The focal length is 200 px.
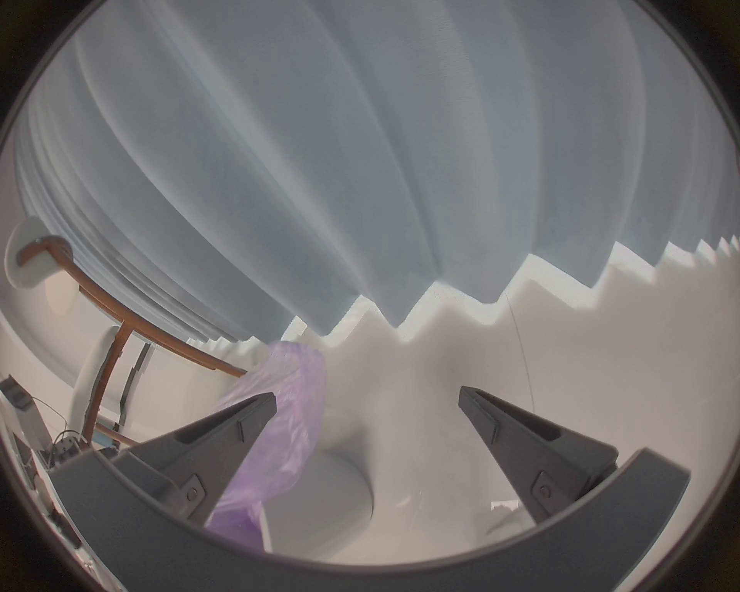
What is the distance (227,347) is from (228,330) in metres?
0.224

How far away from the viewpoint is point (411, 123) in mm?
170

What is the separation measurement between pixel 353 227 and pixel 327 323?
0.924 feet

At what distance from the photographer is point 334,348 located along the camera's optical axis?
18.54 inches

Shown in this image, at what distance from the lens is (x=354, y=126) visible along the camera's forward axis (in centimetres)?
17.1

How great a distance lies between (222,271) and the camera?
1.275 ft

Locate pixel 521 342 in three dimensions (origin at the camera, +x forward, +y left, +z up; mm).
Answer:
(298, -272, -83)

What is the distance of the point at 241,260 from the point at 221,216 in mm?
80

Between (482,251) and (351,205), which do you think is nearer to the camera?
(351,205)

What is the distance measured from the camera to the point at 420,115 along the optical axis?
15.5 cm

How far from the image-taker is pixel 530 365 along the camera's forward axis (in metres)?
0.270

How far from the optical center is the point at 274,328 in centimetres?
53.4

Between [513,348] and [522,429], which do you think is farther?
[513,348]

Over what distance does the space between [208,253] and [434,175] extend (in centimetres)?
45.5

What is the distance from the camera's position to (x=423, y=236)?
31.2 centimetres

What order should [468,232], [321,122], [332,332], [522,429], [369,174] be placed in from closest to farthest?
1. [522,429]
2. [321,122]
3. [369,174]
4. [468,232]
5. [332,332]

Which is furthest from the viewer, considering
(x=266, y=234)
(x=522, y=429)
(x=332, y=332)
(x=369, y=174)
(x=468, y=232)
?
(x=332, y=332)

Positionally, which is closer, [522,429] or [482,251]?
[522,429]

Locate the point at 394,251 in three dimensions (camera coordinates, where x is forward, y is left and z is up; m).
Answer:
(0.293, -0.038, 0.066)

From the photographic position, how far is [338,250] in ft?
0.826

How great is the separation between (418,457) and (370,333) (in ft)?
0.880

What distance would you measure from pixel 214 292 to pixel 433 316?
49.9 centimetres

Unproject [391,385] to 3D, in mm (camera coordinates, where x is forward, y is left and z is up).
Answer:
(364, -43, -172)
